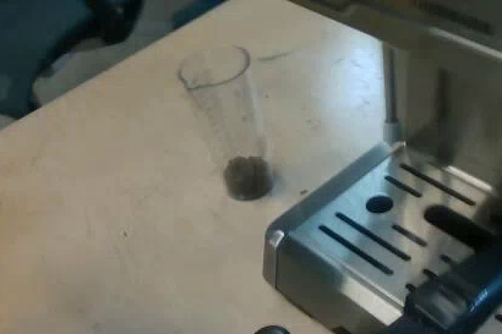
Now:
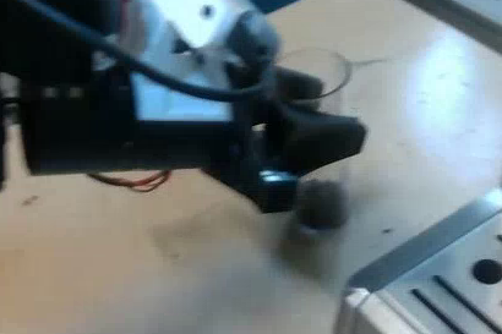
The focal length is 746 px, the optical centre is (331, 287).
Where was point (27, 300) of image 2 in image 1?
[1, 288]
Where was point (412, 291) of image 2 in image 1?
[319, 227]
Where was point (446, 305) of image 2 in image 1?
[347, 234]
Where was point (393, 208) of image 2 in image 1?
[307, 173]
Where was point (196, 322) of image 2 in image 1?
[149, 285]
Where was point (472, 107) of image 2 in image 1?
[366, 82]
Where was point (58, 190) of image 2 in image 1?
[15, 196]
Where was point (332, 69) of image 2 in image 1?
[235, 58]
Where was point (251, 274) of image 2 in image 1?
[192, 241]
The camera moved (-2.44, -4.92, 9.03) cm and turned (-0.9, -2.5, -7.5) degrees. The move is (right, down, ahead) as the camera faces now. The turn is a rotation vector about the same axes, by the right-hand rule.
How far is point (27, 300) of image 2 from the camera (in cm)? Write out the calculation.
Match in image 1: (1, 288)
Lens distortion: small
With the camera's turn undone = (1, 288) rotated by (0.9, 2.5, 7.5) degrees = (42, 236)
Parallax in y = 236 - 300 = -64 px
Pixels from centre = 236 - 287 = -51 px
Depth = (focal length * move down - pixels from centre * move ahead) / parallax = (746 * (-4.92) - (-51) * 9.03) / (-64) = (-3670.32 - (-460.53)) / (-64) = -3209.79 / (-64) = 50.2 cm
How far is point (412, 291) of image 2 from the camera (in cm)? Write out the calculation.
Match in image 1: (319, 227)
Lens distortion: small
With the camera's turn undone = (319, 227) rotated by (0.9, 2.5, 7.5) degrees = (360, 216)
Parallax in y = 216 - 291 = -75 px
Pixels from centre = 216 - 287 = -71 px
Depth = (focal length * move down - pixels from centre * move ahead) / parallax = (746 * (-4.92) - (-71) * 9.03) / (-75) = (-3670.32 - (-641.13)) / (-75) = -3029.19 / (-75) = 40.4 cm
